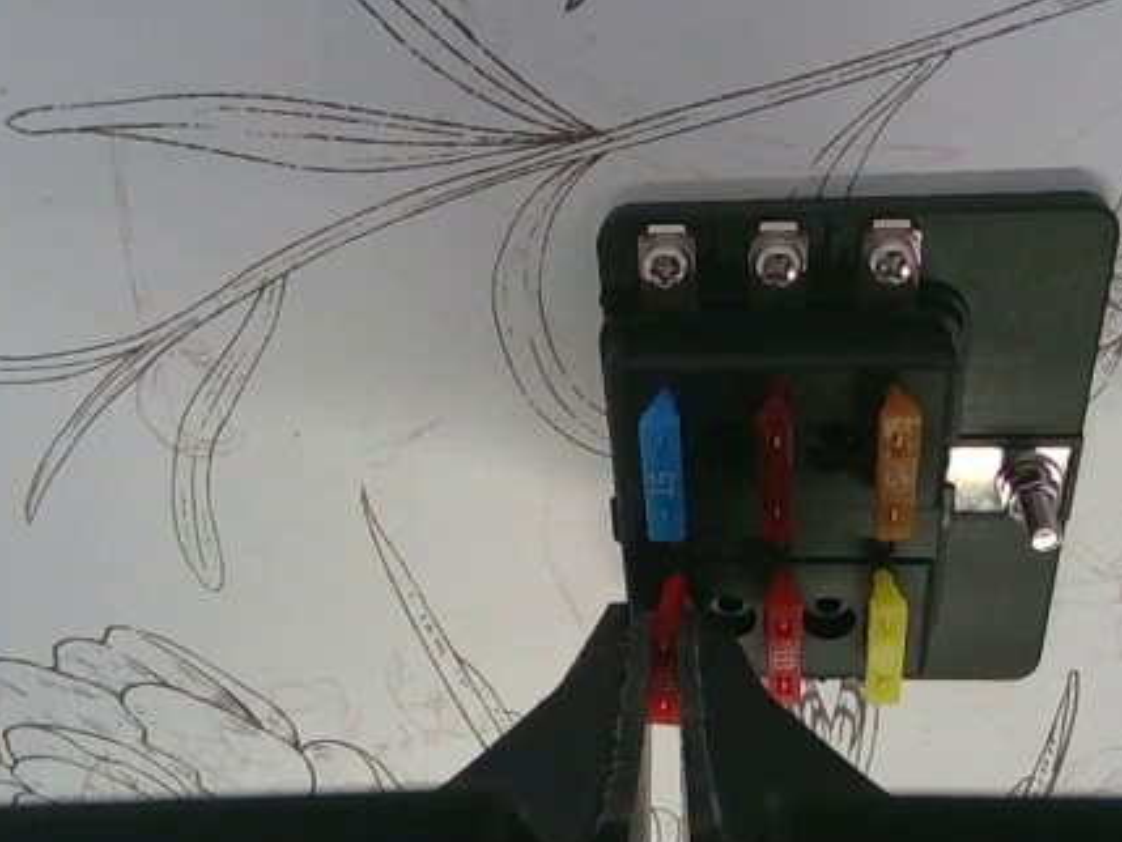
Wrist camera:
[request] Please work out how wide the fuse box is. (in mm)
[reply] 71 mm
